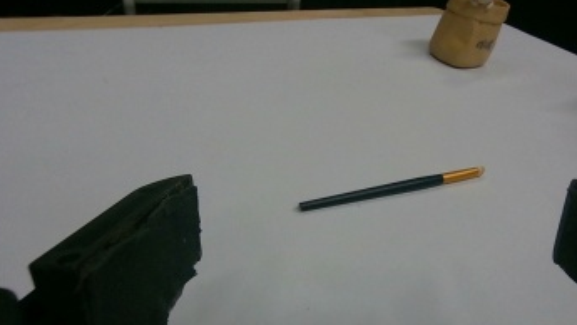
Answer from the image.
### How much is the width of the tan cloth-look pot near <467, 34> in cm? No need to be exact. Return JSON.
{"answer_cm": 7}

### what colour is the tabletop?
it's white, looking a bit grey in this light.

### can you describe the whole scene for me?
a slim dark stick with a coppery section near one end, maybe a small brush, lies on a white tabletop. a tan pot or bag-like thing stands at the top right, and dark gripper fingers poke in at the left and right edges. the area beyond the table is dark.

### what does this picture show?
it shows a thin brush-like stick lying on a white surface, seen from between the dark jaws of a gripper, with a tan container near the back.

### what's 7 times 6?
7 times 6 is 42.

